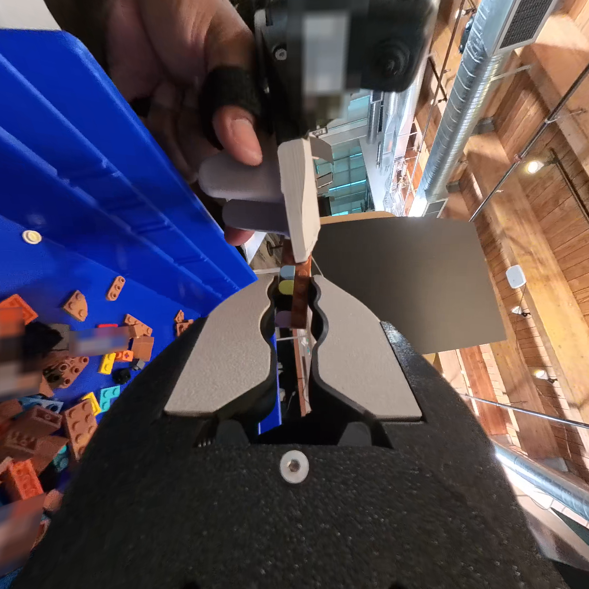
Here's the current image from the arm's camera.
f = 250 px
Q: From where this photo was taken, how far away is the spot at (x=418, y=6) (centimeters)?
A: 13.5
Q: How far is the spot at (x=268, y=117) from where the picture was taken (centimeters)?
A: 12.2
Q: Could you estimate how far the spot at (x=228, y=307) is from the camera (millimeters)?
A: 101
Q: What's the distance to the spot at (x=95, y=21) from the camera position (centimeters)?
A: 12.5
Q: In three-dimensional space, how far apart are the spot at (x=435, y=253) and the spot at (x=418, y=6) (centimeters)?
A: 47.0
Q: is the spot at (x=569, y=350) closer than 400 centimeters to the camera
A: Yep
